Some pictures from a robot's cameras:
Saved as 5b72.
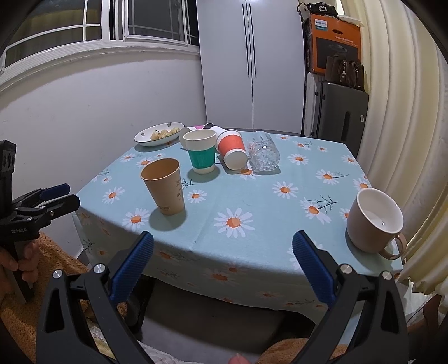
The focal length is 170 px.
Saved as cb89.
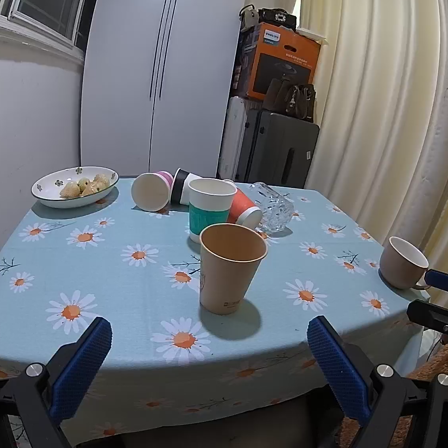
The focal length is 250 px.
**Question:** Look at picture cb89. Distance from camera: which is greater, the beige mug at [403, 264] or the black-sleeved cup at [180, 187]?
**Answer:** The black-sleeved cup.

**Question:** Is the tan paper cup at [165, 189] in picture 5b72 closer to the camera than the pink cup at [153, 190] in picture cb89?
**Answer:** Yes.

